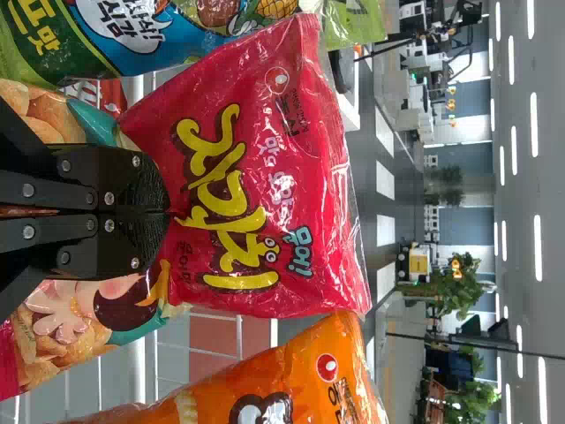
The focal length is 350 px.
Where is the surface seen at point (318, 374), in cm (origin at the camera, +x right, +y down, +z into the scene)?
(1.9, 9.8, 20.4)

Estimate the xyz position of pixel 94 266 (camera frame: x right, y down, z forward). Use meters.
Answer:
(-0.068, 0.020, 0.122)

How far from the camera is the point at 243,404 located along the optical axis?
7.68 inches

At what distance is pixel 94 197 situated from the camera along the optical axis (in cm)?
12.1

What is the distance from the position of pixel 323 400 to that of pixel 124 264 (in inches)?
5.46

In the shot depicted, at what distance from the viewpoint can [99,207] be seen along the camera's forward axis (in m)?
0.123

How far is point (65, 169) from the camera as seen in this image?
0.113 metres

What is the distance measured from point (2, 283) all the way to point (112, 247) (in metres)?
0.035

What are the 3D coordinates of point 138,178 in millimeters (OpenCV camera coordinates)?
(-59, -12, 138)

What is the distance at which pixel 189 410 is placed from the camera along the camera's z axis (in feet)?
0.639

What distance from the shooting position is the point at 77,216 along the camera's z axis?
0.114 meters

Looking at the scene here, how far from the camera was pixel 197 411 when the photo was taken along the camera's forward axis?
0.638ft

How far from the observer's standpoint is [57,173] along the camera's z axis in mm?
111

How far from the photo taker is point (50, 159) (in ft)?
0.355
